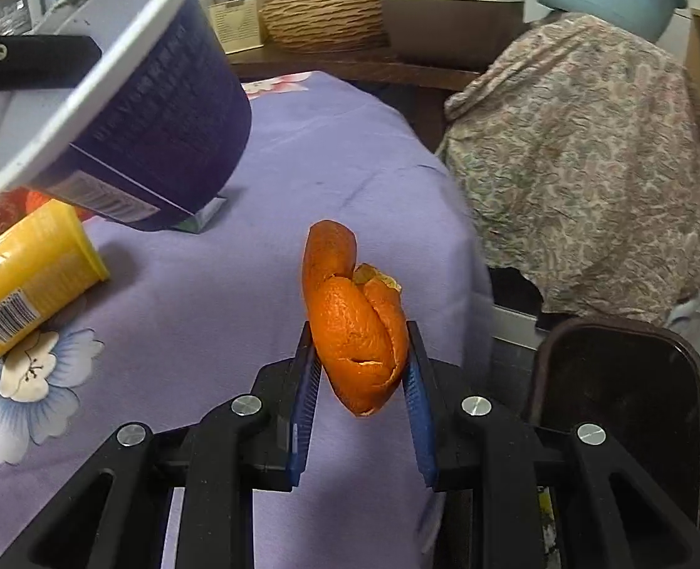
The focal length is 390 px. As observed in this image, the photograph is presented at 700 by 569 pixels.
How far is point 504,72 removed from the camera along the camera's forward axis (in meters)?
0.505

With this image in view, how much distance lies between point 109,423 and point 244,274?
0.380 ft

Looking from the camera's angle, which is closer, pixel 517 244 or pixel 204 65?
pixel 204 65

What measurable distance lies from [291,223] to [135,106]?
0.183 metres

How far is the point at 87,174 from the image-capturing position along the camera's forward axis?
6.7 centimetres

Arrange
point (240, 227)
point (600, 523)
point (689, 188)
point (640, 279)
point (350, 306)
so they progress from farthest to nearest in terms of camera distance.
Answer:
point (640, 279) > point (689, 188) > point (240, 227) > point (350, 306) > point (600, 523)

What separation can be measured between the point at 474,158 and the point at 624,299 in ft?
1.395

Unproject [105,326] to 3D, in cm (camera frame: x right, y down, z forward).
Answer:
(-14.9, 3.0, 20.1)

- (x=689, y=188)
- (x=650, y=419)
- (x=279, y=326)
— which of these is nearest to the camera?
(x=279, y=326)

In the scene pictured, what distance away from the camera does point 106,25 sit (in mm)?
85

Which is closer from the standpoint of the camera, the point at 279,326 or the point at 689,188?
the point at 279,326

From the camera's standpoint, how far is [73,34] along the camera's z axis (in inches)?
3.21

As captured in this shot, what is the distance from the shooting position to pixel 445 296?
20.1cm

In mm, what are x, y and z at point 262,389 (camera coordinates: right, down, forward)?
(-21, 26, 89)

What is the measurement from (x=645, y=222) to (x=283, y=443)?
71.9 centimetres

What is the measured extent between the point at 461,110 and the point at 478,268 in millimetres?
426

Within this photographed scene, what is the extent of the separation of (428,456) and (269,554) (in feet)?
0.313

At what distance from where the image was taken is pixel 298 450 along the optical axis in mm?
76

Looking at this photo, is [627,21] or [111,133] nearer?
[111,133]

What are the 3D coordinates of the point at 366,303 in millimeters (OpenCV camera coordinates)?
(4, 5, 107)

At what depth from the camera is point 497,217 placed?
26.72 inches

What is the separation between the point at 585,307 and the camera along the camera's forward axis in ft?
2.267

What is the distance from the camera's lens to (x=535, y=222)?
0.658 m
